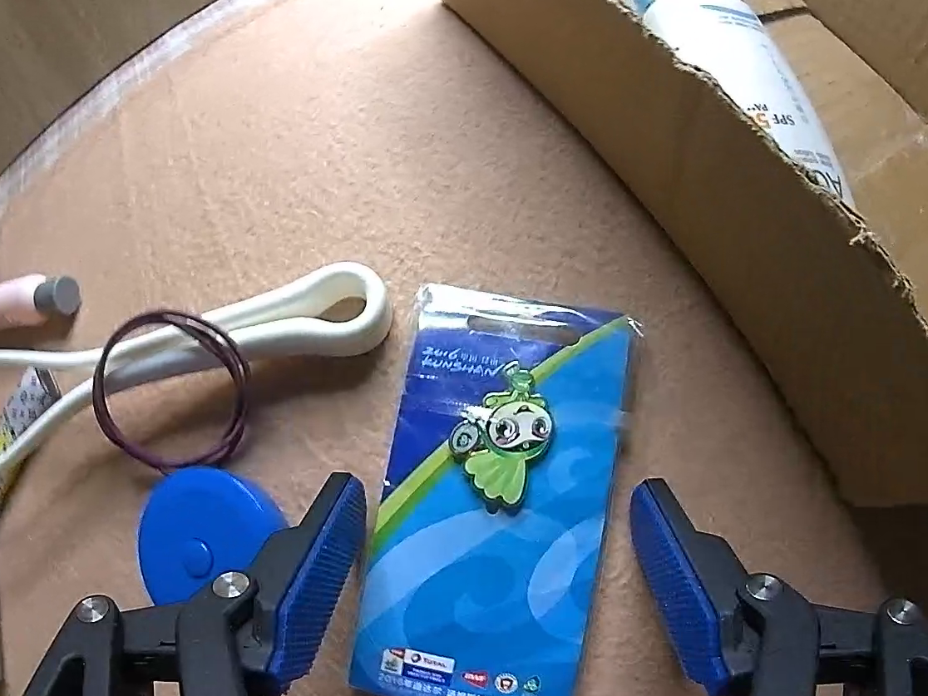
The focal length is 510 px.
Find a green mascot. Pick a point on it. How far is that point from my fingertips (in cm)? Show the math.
Where the fingertips would meet: pixel (496, 481), depth ≈ 13.1 cm
Green mascot: pixel (495, 495), depth ≈ 11.6 cm
Forward = object depth - fingertip depth = 11.6 - 13.1 = -1.5 cm
Right of the fingertips ≈ 0.0 cm
Down from the fingertips ≈ -0.1 cm
Distance = √(forward² + right² + down²) = √((-1.5)² + 0.0² + (-0.1)²) = 1.5 cm
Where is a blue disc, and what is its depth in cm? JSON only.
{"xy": [204, 542], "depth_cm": 11.1}
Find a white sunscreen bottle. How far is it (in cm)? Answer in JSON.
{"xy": [735, 56], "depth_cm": 12.5}
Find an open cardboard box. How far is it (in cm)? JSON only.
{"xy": [769, 214], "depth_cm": 9.4}
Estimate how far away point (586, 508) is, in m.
0.12
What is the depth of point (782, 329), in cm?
11.3
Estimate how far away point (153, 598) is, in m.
0.11
